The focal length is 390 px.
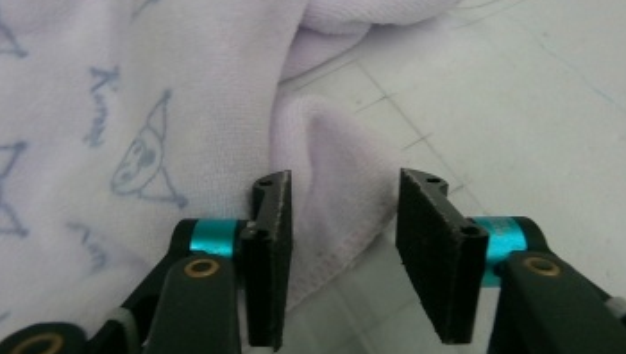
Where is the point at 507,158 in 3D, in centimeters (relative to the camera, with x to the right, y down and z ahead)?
(5.8, -0.6, 11.8)

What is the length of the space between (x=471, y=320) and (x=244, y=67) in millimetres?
78

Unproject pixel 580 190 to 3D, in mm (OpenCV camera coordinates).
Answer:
(77, 4, 113)

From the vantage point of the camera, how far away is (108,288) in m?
0.092

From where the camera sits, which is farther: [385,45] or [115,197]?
[385,45]

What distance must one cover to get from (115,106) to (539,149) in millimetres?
130

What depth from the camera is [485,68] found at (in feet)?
0.435

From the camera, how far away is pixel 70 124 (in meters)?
0.119

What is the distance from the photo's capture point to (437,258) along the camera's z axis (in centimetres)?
7.5

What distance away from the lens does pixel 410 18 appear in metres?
0.140

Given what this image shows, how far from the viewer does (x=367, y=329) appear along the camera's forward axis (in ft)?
0.327

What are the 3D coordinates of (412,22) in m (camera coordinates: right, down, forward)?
(0.036, -0.055, 0.142)

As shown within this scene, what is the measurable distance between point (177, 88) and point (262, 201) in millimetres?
39

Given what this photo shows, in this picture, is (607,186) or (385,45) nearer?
(607,186)

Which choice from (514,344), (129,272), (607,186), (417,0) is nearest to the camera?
(514,344)

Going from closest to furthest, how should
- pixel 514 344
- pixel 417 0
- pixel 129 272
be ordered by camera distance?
pixel 514 344
pixel 129 272
pixel 417 0

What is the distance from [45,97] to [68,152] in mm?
27

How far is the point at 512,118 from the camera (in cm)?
12.4

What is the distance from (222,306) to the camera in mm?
60

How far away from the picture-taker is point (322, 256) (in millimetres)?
91

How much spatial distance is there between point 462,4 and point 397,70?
0.040 metres

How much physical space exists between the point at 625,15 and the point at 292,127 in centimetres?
12.6

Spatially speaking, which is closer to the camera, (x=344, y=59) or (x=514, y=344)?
(x=514, y=344)
